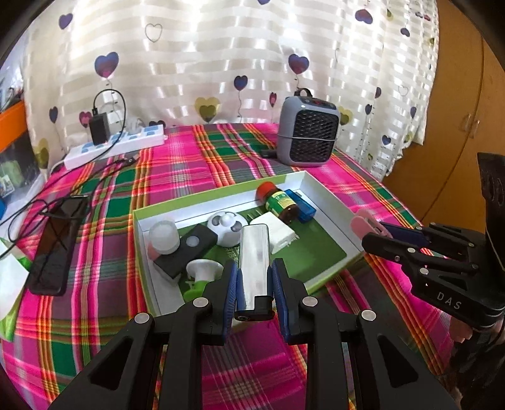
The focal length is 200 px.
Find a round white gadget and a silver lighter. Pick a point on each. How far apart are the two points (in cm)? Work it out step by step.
Round white gadget: pixel (227, 224), depth: about 19.8 cm
Silver lighter: pixel (255, 292), depth: about 10.8 cm
Difference in the image plane: about 4.5 cm
Depth difference = 19.8 - 10.8 = 9.0 cm
Straight-line distance = sqrt(difference in the image plane^2 + depth difference^2) = sqrt(4.5^2 + 9.0^2) = 10.1 cm
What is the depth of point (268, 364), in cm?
12.4
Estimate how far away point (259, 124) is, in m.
0.522
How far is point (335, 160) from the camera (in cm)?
41.7
